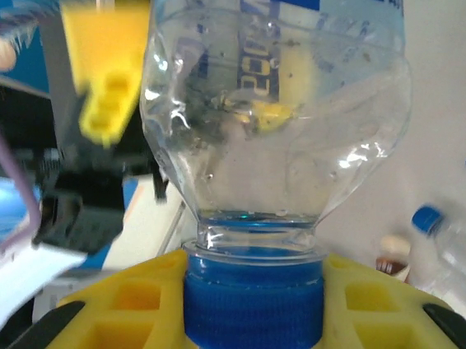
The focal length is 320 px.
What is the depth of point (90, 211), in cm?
26.6
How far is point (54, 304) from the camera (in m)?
0.406
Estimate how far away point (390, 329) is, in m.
0.055
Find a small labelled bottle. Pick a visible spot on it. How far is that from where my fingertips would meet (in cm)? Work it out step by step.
Where the fingertips would meet: at (253, 267), depth ~ 9.4 cm
Small labelled bottle: at (395, 248), depth ~ 37.0 cm
Ahead = object depth - fingertip depth = 37.0 - 9.4 = 27.6 cm
Right of the fingertips ~ 16.8 cm
Down from the fingertips ~ 7.8 cm
Total distance = sqrt(ahead**2 + right**2 + down**2) = sqrt(27.6**2 + 16.8**2 + 7.8**2) = 33.2 cm
